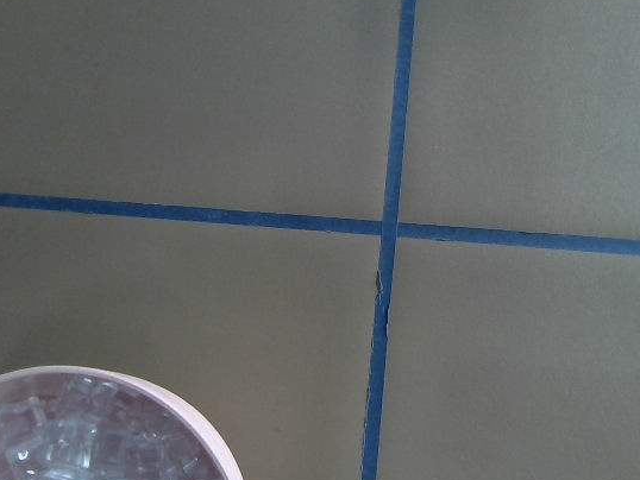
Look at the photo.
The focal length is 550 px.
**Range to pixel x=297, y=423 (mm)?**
364 millimetres

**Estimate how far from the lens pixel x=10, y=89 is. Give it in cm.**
41 centimetres

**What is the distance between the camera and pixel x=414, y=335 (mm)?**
363 millimetres

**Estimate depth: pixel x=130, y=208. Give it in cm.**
39 centimetres

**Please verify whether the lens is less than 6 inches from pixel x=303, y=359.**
no

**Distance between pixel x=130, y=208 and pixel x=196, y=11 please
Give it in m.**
0.15 metres

